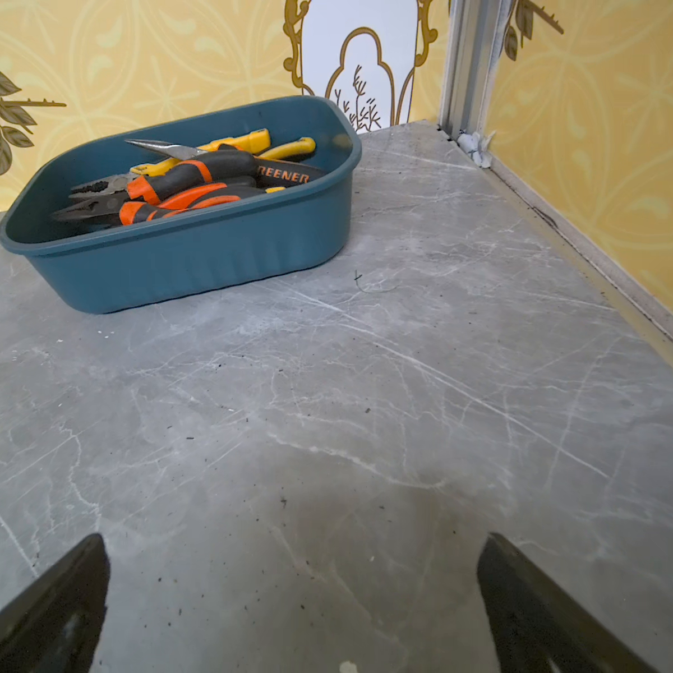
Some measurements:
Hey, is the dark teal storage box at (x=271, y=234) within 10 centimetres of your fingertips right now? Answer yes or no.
No
